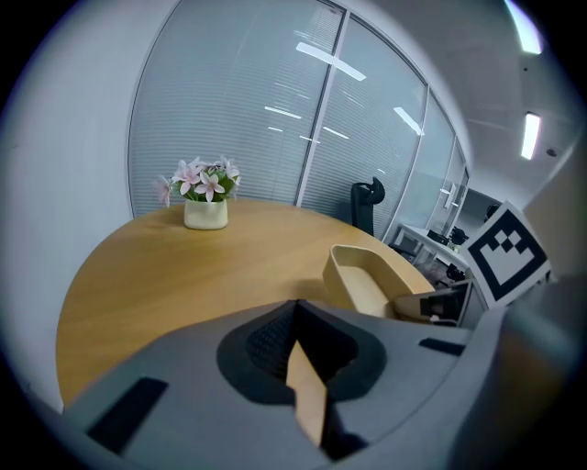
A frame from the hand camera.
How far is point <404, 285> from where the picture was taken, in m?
Depth: 0.169 meters.
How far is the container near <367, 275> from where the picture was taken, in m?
Depth: 0.230 meters.
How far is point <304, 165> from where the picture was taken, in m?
Depth: 0.779 meters.
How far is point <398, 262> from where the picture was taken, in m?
Depth: 0.430 meters.
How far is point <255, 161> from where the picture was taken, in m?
Depth: 0.687 meters.
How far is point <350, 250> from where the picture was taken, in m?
Depth: 0.226 meters.
